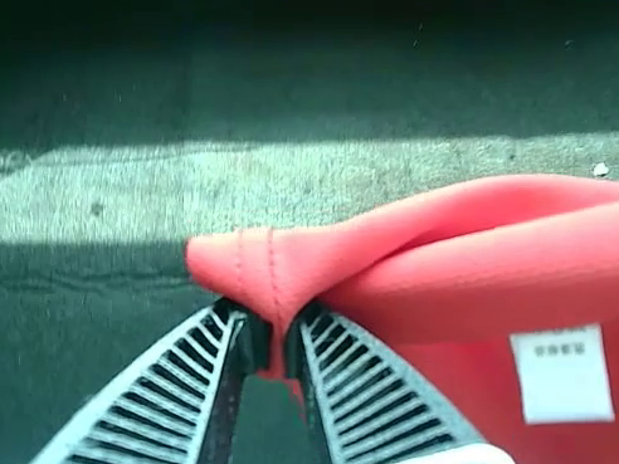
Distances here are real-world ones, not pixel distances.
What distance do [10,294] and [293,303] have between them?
330 mm

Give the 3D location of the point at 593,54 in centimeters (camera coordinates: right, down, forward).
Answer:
(21.5, -13.4, 43.0)

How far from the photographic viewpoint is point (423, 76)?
435mm

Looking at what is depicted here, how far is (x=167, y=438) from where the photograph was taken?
8.6 cm

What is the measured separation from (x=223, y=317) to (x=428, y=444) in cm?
5.3

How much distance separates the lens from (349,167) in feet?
1.34

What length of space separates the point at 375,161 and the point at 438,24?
0.441ft

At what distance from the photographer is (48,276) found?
391mm

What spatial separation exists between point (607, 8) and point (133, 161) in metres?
0.39

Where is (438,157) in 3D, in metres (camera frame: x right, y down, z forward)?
(0.092, -0.053, 0.406)

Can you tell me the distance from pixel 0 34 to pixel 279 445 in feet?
1.32

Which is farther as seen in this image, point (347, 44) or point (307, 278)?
point (347, 44)

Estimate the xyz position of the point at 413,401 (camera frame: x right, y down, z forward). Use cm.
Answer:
(1.7, 2.8, 9.3)

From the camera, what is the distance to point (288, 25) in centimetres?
46.4

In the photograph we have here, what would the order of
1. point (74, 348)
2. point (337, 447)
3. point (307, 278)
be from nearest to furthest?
point (337, 447) → point (307, 278) → point (74, 348)

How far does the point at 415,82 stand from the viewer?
433 millimetres

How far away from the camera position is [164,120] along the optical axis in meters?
0.44

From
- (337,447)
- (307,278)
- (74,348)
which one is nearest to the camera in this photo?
(337,447)

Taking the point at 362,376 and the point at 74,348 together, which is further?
the point at 74,348

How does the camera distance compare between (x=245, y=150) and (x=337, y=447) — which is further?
(x=245, y=150)

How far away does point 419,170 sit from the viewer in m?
0.40

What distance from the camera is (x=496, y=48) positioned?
1.442 feet

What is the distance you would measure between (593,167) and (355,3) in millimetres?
226
